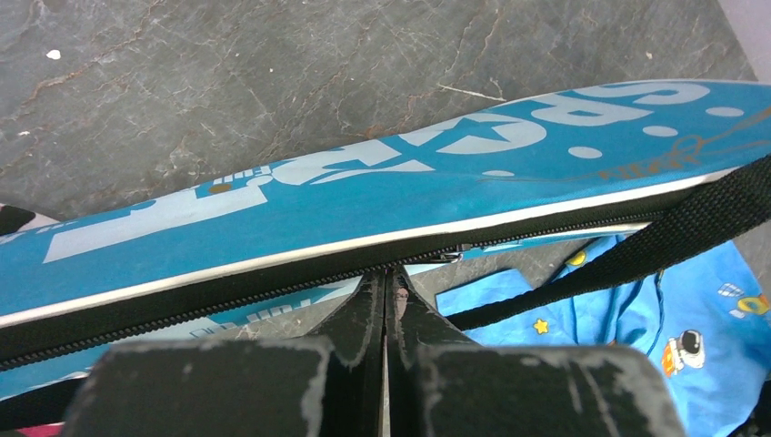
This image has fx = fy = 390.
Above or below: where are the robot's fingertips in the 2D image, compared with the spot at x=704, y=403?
above
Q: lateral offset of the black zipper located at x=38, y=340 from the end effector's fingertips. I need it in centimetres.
left: 11 cm
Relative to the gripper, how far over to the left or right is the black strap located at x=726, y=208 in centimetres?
right: 12 cm
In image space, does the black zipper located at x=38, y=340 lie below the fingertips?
yes
